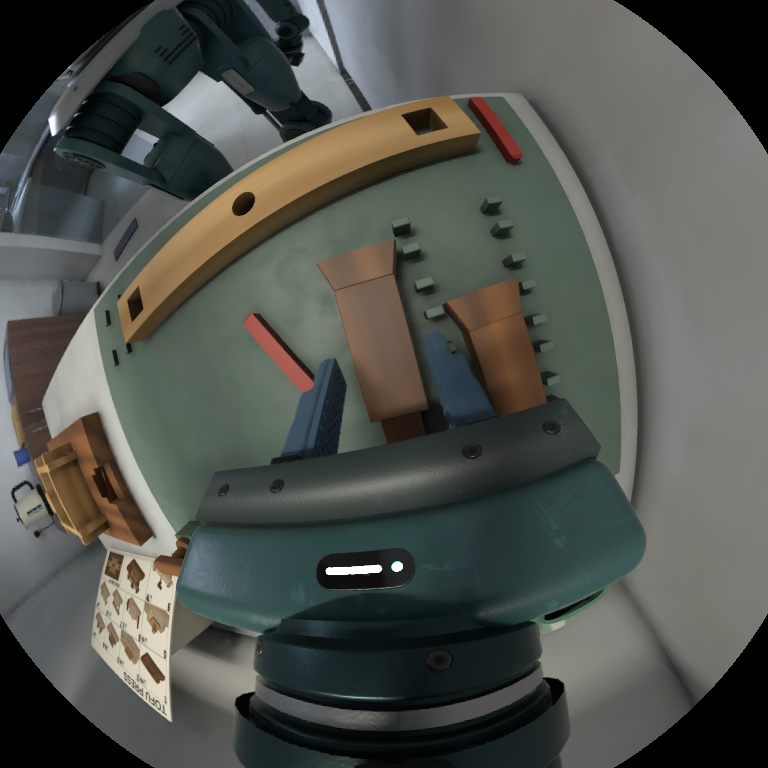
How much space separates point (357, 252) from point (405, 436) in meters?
0.12

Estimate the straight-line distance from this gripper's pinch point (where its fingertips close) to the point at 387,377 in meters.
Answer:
0.02

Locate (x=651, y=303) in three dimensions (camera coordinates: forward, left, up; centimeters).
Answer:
(14.5, -23.4, 7.0)

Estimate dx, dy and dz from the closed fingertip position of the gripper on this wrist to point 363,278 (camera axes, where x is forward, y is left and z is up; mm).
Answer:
(8, 12, 53)

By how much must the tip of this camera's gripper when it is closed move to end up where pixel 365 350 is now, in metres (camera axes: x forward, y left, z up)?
(0.017, 0.011, 0.008)

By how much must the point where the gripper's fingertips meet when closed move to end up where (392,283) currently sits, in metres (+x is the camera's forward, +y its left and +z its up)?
(0.007, -0.006, 0.049)

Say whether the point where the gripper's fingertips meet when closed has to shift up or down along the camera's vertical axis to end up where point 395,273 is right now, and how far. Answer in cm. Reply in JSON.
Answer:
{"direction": "up", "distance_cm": 6.3}

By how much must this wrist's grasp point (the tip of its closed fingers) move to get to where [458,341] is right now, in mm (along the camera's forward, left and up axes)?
(34, -54, 17)

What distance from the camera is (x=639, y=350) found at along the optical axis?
0.18 m

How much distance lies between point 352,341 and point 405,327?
34mm

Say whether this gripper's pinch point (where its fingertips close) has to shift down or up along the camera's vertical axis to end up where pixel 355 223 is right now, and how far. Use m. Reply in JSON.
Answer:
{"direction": "up", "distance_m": 0.106}

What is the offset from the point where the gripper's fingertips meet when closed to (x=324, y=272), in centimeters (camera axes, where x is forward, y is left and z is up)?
(0.9, 3.8, 5.9)

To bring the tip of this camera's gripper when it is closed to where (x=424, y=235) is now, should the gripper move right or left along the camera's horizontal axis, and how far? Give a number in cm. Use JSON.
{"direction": "right", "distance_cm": 3.0}

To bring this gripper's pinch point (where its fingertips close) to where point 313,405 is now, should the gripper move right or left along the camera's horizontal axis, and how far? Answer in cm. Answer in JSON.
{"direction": "left", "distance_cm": 3.0}

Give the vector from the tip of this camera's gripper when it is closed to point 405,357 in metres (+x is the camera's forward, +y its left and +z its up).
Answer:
(0.016, -0.014, 0.003)

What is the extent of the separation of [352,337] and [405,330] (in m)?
0.03

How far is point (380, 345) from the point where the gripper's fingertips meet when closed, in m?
0.02

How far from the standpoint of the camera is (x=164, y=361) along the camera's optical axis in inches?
8.28

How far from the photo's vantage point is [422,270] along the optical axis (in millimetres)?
179

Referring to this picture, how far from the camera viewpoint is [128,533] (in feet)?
0.80
